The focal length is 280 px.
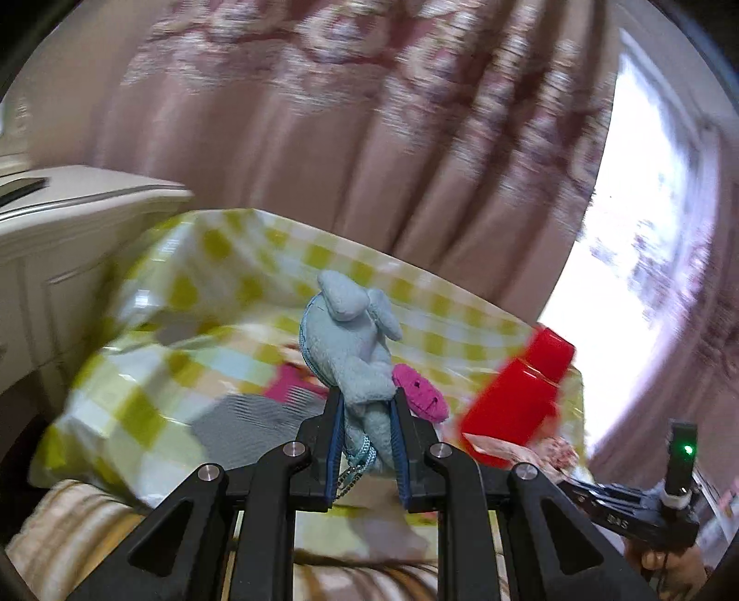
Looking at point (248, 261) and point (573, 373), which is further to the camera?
point (573, 373)

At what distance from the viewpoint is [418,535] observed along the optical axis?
0.241 m

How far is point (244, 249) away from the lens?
1.536ft

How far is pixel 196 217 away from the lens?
1.175 feet

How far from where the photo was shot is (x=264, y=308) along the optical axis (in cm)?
52.4

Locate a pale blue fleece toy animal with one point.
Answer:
[356,342]

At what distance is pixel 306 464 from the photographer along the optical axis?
72mm

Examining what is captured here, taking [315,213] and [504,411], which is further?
[315,213]

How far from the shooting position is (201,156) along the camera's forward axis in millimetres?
521

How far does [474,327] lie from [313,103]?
705mm

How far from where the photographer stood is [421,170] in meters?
0.616

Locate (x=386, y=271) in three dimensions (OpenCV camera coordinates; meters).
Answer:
(0.056, -0.118, 0.699)

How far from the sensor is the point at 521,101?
0.493 metres

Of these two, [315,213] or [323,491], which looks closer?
[323,491]

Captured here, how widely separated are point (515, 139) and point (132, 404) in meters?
0.892

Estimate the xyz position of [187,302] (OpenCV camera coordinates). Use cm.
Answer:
(-25.4, -2.4, 35.3)

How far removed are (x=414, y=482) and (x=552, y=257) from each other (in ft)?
2.681

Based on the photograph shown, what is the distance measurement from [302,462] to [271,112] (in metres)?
0.733
